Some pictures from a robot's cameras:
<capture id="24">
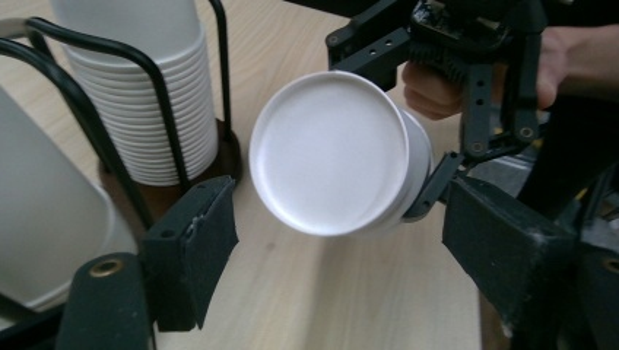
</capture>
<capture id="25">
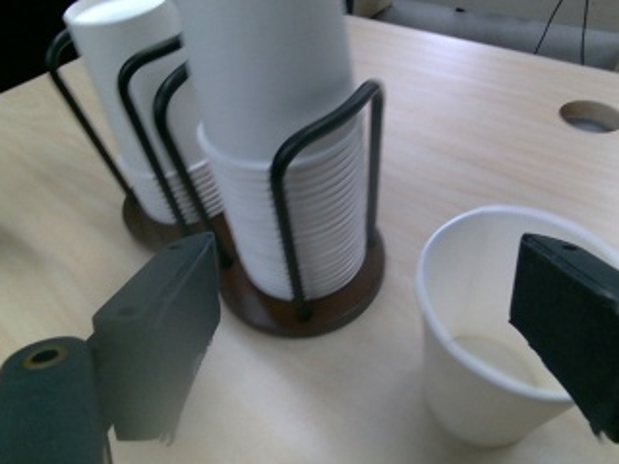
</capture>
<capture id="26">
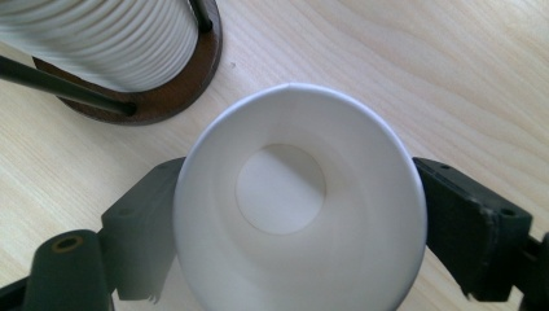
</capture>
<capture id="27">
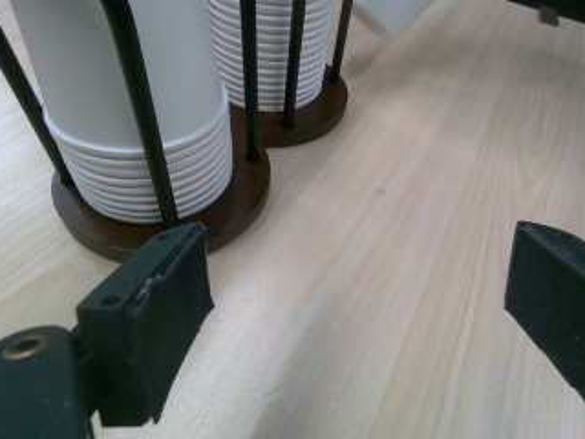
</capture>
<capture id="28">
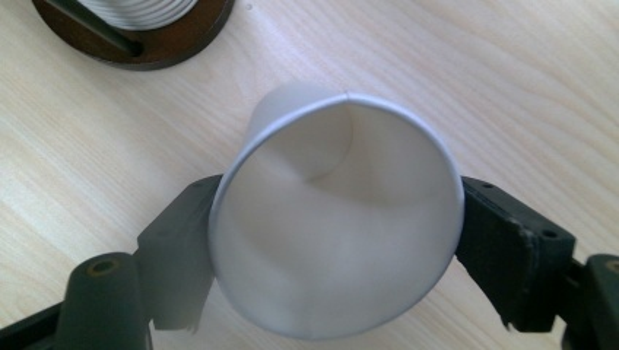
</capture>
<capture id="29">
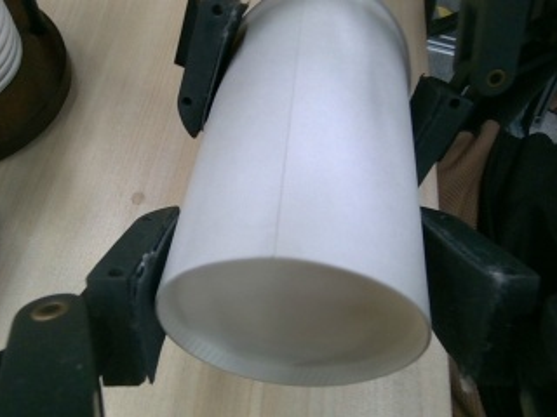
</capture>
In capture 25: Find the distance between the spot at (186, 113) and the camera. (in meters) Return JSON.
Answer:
{"value_m": 0.246}
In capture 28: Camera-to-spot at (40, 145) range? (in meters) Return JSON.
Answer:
{"value_m": 0.173}
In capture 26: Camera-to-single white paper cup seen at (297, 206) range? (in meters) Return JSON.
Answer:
{"value_m": 0.165}
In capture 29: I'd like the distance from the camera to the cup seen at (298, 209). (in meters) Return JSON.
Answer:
{"value_m": 0.061}
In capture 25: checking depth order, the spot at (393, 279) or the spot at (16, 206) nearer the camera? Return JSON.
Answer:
{"value": "spot at (393, 279)"}
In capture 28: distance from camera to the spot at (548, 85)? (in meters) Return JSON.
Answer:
{"value_m": 0.184}
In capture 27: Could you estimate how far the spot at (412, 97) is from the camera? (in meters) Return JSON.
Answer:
{"value_m": 0.298}
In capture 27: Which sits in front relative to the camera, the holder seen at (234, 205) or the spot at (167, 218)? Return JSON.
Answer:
{"value": "spot at (167, 218)"}
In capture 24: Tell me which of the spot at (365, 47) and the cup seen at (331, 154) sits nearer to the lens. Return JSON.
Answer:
{"value": "cup seen at (331, 154)"}
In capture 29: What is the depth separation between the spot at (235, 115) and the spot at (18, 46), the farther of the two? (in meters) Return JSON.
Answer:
{"value_m": 0.092}
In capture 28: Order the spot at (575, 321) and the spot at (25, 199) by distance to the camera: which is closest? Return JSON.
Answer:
{"value": "spot at (575, 321)"}
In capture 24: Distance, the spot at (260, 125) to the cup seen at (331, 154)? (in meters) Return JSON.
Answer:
{"value_m": 0.027}
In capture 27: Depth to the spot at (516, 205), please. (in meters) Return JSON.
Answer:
{"value_m": 0.230}
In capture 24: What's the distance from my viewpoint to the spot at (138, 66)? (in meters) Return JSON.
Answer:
{"value_m": 0.158}
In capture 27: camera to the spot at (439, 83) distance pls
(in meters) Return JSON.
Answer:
{"value_m": 0.317}
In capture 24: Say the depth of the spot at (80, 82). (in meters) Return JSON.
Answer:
{"value_m": 0.172}
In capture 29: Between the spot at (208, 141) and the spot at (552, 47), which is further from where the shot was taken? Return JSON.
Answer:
{"value": "spot at (552, 47)"}
